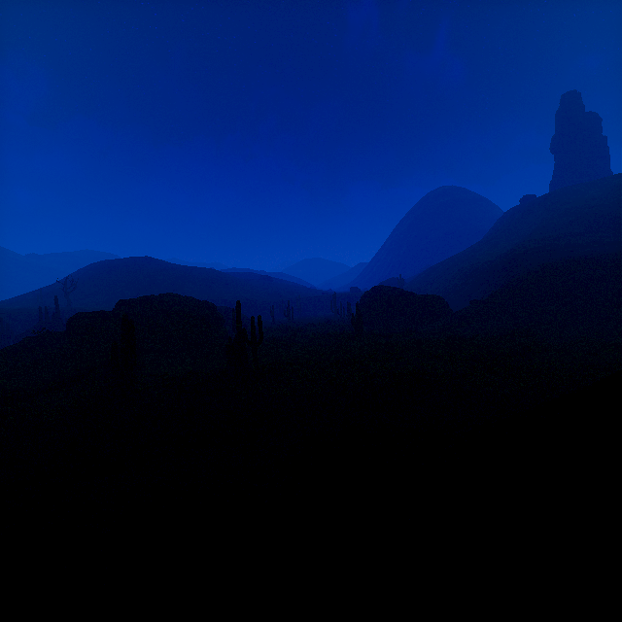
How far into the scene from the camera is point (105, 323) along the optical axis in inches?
912

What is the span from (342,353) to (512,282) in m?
26.7

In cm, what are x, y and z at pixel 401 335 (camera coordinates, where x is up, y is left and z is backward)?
(-215, -787, -2694)

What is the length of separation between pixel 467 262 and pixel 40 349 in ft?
219

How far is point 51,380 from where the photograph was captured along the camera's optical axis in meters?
15.5

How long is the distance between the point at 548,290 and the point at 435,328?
1160cm

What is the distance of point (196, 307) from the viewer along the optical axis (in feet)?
92.1

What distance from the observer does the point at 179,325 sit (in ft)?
82.7

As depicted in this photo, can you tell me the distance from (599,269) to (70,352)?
47.2 m

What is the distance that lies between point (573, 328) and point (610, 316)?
4.76 m

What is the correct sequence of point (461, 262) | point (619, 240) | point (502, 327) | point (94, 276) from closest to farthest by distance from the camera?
point (502, 327), point (619, 240), point (461, 262), point (94, 276)

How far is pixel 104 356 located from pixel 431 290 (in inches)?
2403

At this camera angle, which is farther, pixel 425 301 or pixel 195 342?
pixel 425 301

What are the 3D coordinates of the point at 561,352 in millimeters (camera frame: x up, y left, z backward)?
(-2264, -13717, -17047)

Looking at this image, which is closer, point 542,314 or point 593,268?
point 542,314

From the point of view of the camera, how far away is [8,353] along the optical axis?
21.7 m

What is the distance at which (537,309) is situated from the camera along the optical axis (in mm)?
29141

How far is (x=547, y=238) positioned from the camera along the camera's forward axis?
4981 cm

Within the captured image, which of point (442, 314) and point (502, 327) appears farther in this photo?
point (442, 314)

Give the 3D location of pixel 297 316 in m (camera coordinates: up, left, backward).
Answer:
(-1.24, 3.03, -71.94)

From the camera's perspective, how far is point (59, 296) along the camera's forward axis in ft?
224

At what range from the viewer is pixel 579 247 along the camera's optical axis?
42.4 m

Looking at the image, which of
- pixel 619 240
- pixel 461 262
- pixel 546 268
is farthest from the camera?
pixel 461 262
